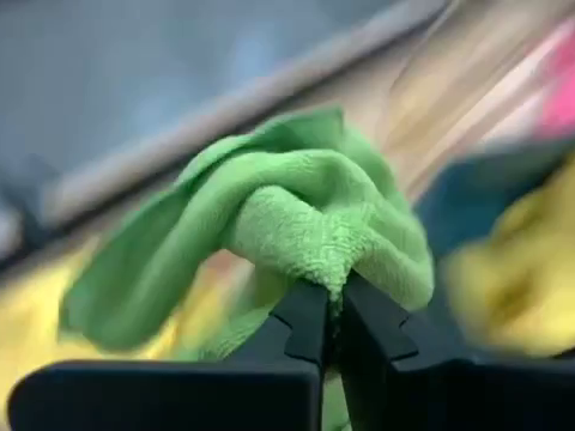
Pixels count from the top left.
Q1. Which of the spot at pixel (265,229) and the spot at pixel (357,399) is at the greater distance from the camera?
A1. the spot at pixel (265,229)

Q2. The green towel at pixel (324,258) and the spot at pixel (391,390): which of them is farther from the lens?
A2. the green towel at pixel (324,258)

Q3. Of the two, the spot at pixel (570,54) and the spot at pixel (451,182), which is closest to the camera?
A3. the spot at pixel (451,182)

